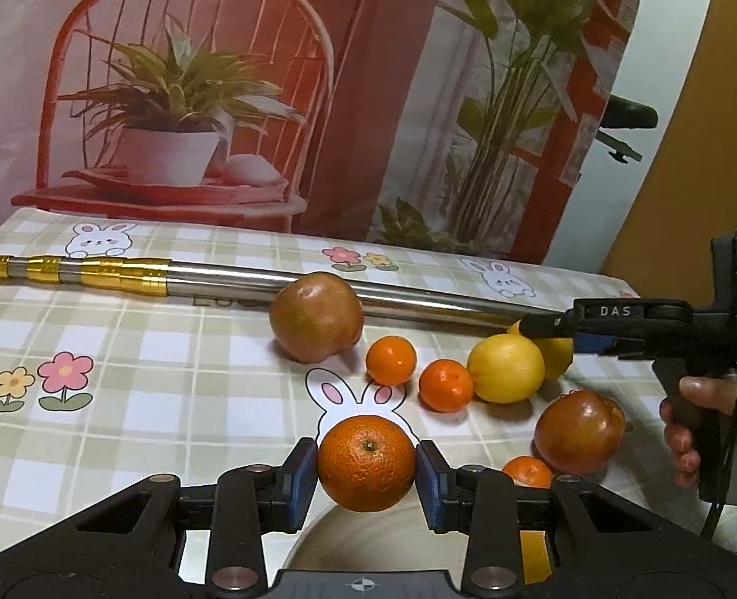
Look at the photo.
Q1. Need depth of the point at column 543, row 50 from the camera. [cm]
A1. Its depth is about 60.5 cm.

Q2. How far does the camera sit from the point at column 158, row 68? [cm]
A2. 47.9 cm from the camera.

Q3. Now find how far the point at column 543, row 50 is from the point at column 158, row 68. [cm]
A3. The distance is about 58.6 cm.

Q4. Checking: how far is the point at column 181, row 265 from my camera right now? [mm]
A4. I'd say 333 mm.

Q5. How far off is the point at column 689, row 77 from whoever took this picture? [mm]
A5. Roughly 511 mm.

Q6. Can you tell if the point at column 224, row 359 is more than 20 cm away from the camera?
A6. yes

